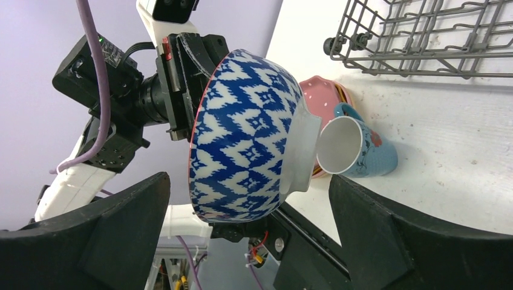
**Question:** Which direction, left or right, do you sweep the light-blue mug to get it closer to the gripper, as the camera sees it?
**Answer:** left

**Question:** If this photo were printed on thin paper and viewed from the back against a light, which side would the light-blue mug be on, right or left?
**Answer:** left

